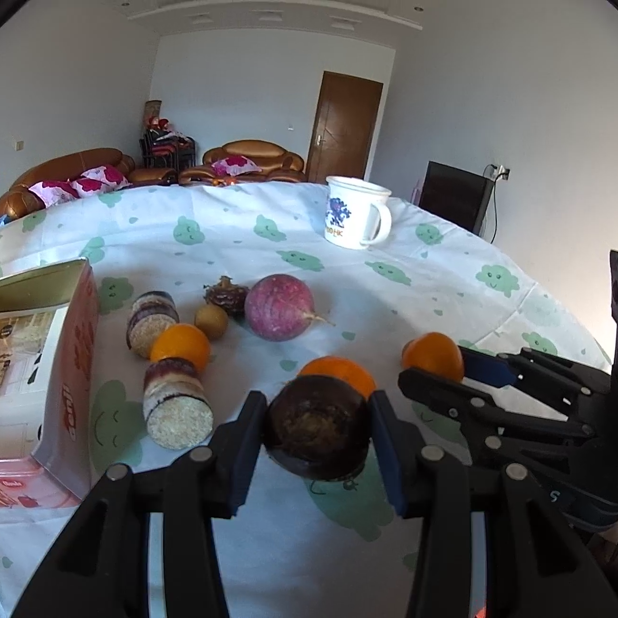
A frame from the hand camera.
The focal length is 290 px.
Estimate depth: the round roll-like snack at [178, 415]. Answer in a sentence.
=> The round roll-like snack at [178, 415] is at a depth of 5.0 in.
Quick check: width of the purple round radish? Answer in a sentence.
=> The breadth of the purple round radish is about 2.0 in.
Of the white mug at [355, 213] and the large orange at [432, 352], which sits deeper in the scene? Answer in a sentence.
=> Out of the white mug at [355, 213] and the large orange at [432, 352], the one further from the camera is the white mug.
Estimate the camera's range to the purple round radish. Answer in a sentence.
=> The distance between the lens and the purple round radish is 7.8 in.
